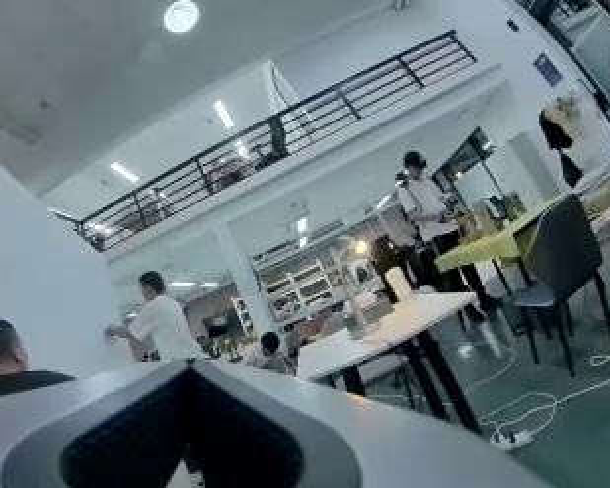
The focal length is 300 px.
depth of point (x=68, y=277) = 1.78 m
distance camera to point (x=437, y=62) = 4.70 m
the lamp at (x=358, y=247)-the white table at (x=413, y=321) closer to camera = the white table
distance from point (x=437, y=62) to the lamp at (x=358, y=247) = 4.90 m
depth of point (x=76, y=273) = 1.89 m
